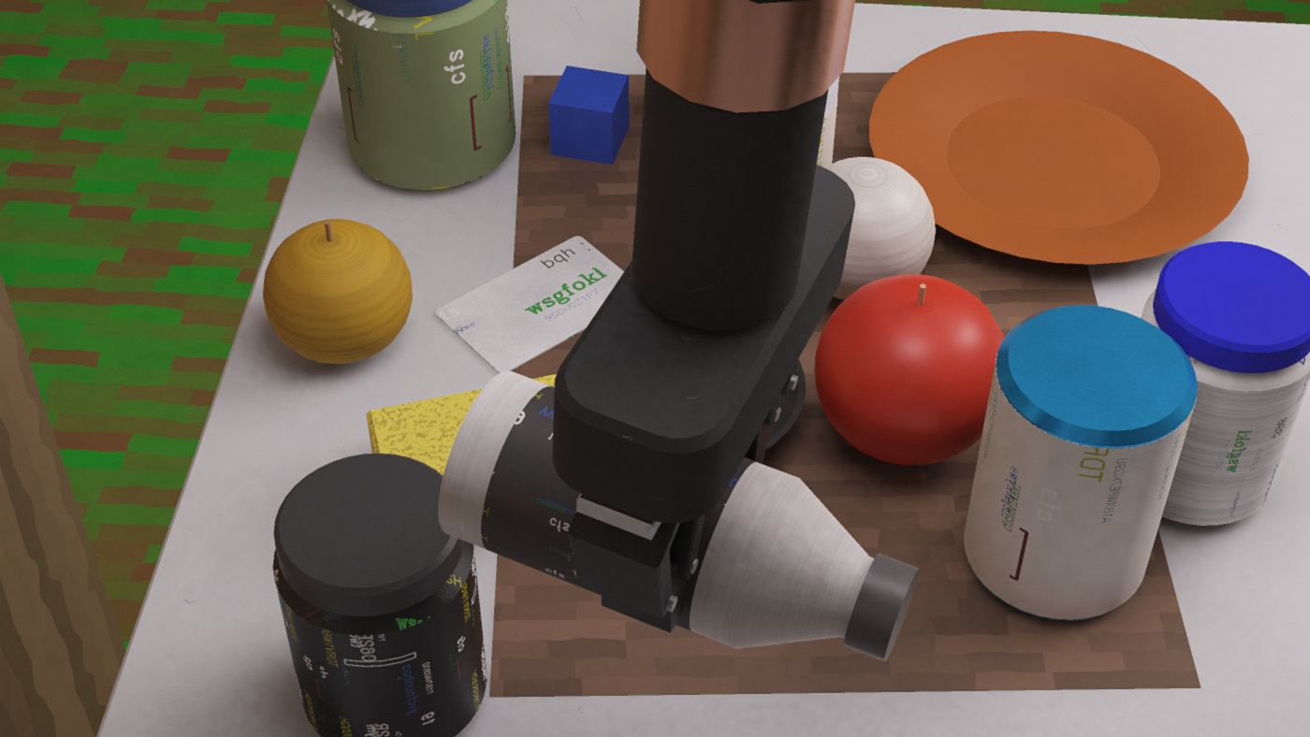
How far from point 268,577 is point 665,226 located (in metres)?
0.355

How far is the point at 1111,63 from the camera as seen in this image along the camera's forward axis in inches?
38.94

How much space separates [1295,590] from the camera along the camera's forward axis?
75.8cm

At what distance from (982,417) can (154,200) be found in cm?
168.7

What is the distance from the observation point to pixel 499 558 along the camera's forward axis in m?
0.768

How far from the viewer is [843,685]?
2.376 ft

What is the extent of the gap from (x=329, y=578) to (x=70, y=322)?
5.209ft

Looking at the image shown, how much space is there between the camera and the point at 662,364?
18.97 inches

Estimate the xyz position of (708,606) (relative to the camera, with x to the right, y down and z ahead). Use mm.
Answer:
(16, 71, 557)

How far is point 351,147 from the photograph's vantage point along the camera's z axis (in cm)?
93.8

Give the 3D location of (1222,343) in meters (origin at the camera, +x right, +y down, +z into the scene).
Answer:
(0.215, -0.009, 0.709)

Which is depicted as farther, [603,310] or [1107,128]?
[1107,128]

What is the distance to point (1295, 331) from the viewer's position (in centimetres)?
71.2

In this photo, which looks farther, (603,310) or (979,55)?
(979,55)

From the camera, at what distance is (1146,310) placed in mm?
747

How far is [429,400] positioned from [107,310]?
1.446 m

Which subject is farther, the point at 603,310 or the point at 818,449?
the point at 818,449
